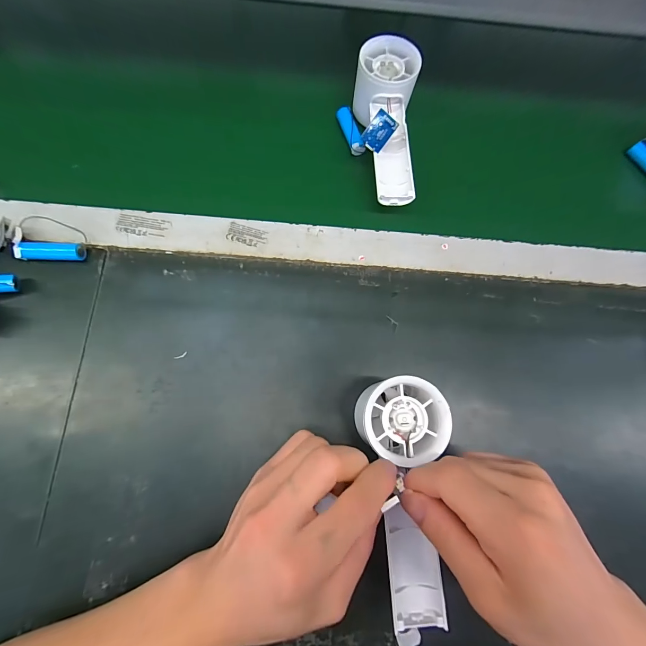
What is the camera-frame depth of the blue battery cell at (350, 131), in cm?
32.9
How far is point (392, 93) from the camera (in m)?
0.281
